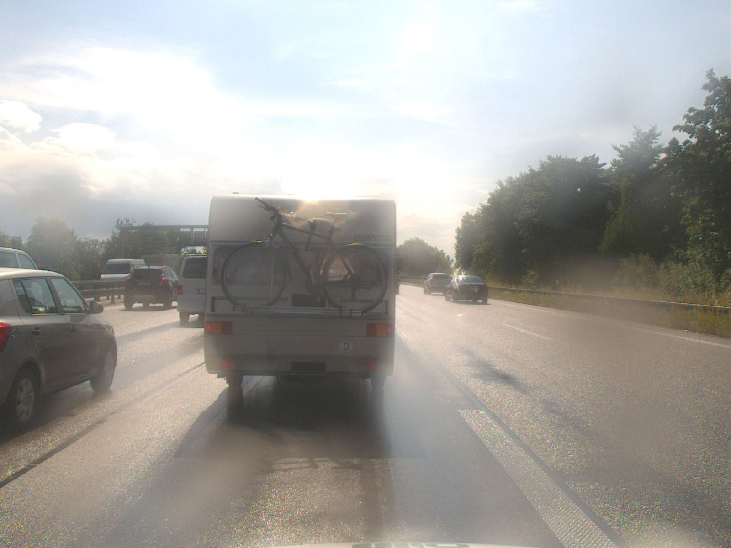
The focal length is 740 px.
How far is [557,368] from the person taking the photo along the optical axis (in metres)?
12.5

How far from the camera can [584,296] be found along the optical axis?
112 feet

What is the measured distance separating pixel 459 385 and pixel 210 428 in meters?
3.84

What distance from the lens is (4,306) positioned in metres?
6.94

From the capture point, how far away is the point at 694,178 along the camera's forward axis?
2720 centimetres

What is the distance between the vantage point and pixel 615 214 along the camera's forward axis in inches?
1667

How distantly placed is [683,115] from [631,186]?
1655cm

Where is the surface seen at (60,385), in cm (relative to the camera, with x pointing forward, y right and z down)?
(776, -319, 112)

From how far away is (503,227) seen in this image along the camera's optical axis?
65.7 metres

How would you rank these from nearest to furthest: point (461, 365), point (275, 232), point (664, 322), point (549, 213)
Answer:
point (275, 232), point (461, 365), point (664, 322), point (549, 213)

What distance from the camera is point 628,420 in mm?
7830

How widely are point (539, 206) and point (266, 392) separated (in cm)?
4199

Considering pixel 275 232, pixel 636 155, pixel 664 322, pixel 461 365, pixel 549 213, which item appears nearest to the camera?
pixel 275 232

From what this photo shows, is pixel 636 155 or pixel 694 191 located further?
pixel 636 155

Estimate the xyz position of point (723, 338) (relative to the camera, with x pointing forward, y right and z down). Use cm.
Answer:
(1897, 924, 159)

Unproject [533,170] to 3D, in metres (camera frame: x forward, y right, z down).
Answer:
(54.44, 12.43, -7.34)

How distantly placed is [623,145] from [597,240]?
18.9 ft

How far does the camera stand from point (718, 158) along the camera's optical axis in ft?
84.0

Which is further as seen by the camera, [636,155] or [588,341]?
[636,155]

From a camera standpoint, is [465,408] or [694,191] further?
[694,191]

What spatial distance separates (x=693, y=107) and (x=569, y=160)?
18.4 meters

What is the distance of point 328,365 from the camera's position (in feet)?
26.5

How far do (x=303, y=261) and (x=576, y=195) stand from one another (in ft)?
134
